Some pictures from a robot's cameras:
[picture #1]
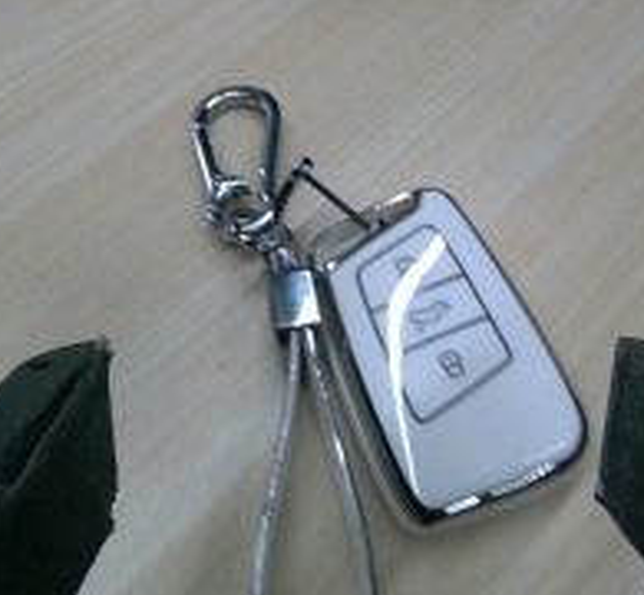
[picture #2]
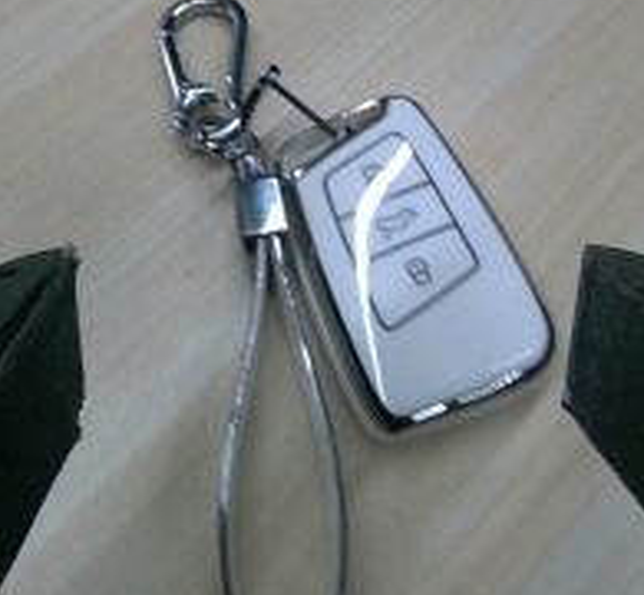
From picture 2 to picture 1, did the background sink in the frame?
Yes.
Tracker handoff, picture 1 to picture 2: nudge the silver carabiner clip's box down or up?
Up.
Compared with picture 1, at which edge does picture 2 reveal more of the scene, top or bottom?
Bottom.
